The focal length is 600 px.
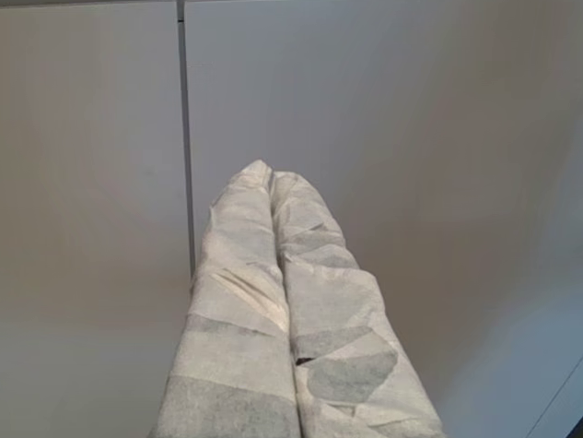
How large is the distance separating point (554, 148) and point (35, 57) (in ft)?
1.326

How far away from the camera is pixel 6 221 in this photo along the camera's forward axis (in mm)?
436

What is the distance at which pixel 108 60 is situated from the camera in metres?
0.361

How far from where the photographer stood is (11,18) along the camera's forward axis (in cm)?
33.7

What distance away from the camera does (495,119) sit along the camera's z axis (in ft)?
1.565

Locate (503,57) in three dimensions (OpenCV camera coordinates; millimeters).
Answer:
(145, -112, 437)

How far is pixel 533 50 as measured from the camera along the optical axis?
0.441 metres

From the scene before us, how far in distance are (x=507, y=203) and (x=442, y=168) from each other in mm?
94

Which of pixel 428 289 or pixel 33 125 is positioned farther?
pixel 428 289

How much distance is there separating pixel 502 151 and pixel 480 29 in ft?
0.404

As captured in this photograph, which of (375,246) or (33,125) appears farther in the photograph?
(375,246)

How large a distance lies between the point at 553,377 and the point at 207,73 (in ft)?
2.005

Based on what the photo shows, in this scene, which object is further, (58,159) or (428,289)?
(428,289)

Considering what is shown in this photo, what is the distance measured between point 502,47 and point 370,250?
0.627 feet

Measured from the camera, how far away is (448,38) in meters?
0.407

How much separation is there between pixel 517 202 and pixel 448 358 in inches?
9.64

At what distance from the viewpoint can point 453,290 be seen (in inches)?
24.85

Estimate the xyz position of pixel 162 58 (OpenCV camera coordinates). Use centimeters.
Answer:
(-8.1, -10.0, 36.6)

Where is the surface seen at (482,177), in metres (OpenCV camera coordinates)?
(0.156, -0.035, 0.521)

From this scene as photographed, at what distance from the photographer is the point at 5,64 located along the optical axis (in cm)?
35.3

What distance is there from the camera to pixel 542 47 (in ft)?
1.449
